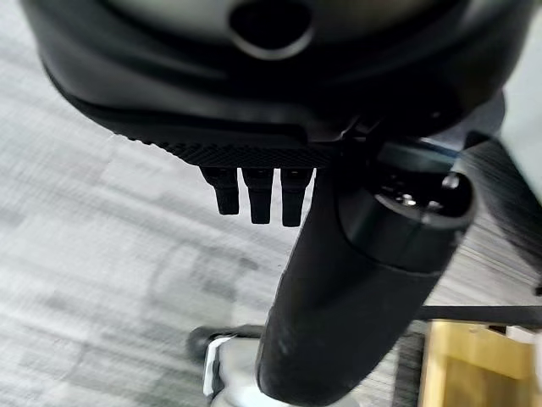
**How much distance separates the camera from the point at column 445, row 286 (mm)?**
641 mm.

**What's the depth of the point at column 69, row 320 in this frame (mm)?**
437 mm.

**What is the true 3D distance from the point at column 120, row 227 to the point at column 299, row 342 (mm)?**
511 mm.

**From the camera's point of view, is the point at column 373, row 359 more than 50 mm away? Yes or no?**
Yes.

